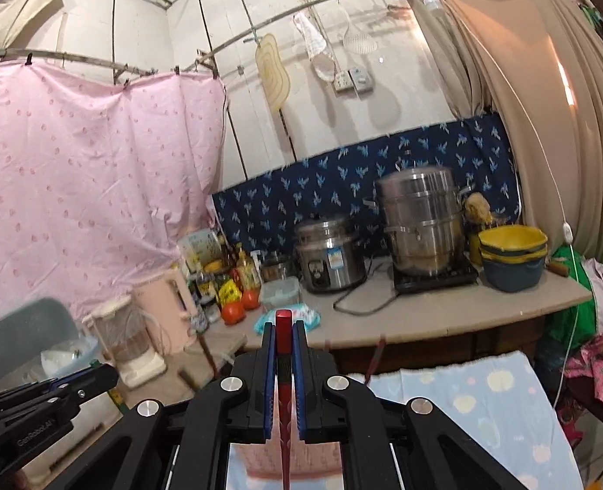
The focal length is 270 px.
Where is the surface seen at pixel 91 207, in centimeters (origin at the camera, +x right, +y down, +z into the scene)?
(-68.5, -13.8, 68.9)

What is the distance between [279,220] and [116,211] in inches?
29.10

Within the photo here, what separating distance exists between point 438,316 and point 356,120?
0.937 meters

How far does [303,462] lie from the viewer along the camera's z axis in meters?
0.290

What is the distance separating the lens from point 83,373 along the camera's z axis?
0.116 metres

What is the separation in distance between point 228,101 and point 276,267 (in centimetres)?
94.2

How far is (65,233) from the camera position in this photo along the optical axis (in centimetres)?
59.3

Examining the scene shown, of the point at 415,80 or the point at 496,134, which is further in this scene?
the point at 415,80

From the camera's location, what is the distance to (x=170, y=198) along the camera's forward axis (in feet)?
3.576

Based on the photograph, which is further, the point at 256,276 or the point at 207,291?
the point at 256,276

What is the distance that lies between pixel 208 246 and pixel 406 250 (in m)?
0.929

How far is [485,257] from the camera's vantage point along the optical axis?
65.2cm

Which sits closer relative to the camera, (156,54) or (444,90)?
(444,90)

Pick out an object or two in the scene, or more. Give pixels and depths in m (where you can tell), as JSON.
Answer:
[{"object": "steel pot", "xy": [423, 224], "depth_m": 0.733}, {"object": "blue spotted tablecloth", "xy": [479, 407], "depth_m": 0.328}, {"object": "counter", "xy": [436, 316], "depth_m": 0.632}, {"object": "rice cooker", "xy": [329, 255], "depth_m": 0.932}, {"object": "pink slotted utensil basket", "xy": [292, 460]}]

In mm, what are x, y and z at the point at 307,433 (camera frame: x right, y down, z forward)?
(2, 49, 58)

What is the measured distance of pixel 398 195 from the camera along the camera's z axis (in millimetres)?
760

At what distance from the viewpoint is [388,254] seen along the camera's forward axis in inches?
47.27

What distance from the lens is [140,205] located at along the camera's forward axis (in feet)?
3.023
